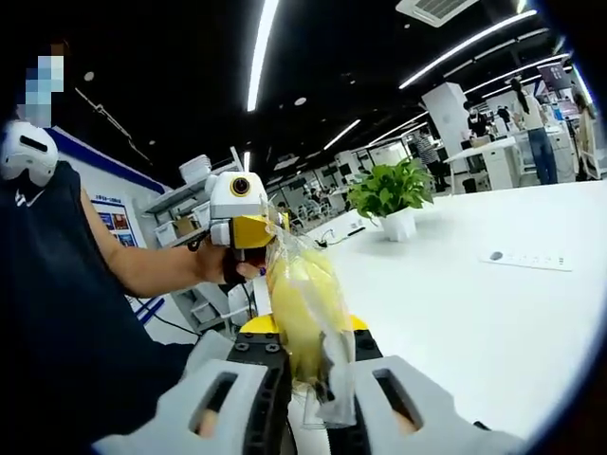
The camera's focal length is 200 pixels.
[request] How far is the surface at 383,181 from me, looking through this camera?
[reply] Depth: 695 mm.
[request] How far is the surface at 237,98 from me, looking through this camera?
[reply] Depth: 2390 mm.
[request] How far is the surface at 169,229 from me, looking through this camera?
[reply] Depth: 1975 mm.
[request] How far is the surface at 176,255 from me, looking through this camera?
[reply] Depth: 280 mm.
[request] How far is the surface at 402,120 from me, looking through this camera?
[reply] Depth: 4786 mm.
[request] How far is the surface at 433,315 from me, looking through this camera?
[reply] Depth: 322 mm.
